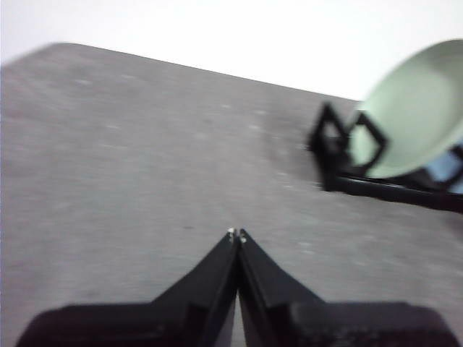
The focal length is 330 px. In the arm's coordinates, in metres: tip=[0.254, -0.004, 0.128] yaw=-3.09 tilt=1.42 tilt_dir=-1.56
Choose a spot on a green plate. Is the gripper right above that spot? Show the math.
Green plate: pixel (416, 116)
Going straight down, the gripper lands: below the image
Gap right in the image ≈ 0.241 m
Gap up in the image ≈ 0.308 m
Image right, in the arm's axes = (cos(yaw), sin(yaw)) = (cos(-3.09), sin(-3.09)) = (-0.999, -0.052)
Image up, in the arm's axes = (-sin(yaw), cos(yaw)) = (0.052, -0.999)
Move = gap right × image right + gap up × image up = 0.241 × (-0.999, -0.052) + 0.308 × (0.052, -0.999) = (-0.225, -0.320) m
Goal = tip + move = (0.254, -0.004) + (-0.225, -0.320) = (0.029, -0.324) m
Length of the move = √((-0.225)² + (-0.320)²) = 0.391 m
Lined up (within 0.02 m)? 0.391 ≥ 0.02, so no
